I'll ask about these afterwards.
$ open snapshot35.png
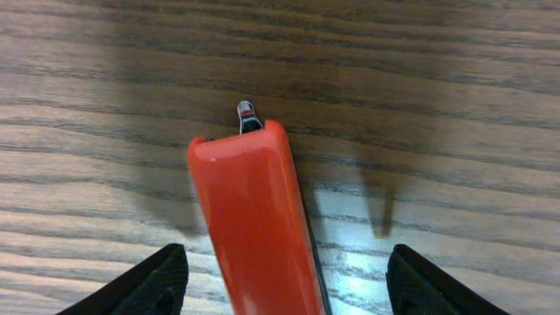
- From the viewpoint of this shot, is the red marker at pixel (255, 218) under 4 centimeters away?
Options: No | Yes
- No
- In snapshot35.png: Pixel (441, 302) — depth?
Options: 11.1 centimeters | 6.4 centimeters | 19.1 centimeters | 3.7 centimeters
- 6.4 centimeters
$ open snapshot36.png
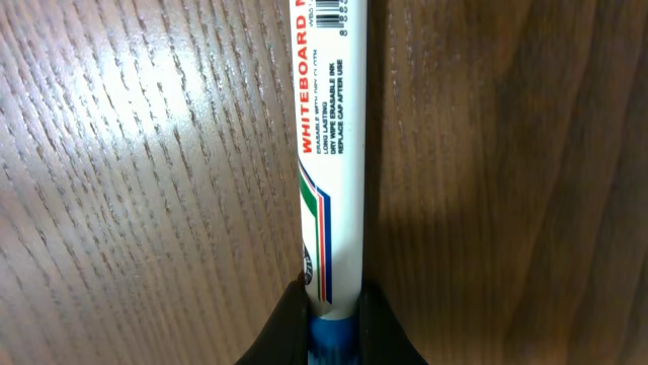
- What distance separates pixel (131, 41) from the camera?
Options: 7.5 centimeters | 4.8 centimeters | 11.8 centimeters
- 7.5 centimeters
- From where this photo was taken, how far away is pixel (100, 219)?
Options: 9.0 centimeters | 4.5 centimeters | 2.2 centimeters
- 9.0 centimeters
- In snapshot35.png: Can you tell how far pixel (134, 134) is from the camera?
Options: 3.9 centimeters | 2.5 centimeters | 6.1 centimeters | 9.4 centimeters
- 9.4 centimeters
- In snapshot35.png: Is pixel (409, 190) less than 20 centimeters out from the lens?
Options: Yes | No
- Yes
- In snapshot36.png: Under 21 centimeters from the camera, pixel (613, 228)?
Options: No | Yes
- Yes
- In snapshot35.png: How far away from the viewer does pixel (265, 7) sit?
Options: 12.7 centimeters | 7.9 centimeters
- 7.9 centimeters
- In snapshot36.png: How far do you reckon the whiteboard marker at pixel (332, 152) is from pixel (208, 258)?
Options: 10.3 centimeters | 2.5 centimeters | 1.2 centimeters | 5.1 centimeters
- 5.1 centimeters
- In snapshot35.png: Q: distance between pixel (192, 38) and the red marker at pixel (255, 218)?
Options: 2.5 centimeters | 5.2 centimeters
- 5.2 centimeters
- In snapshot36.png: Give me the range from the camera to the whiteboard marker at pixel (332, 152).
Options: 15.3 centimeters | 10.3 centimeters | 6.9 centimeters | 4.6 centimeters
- 6.9 centimeters
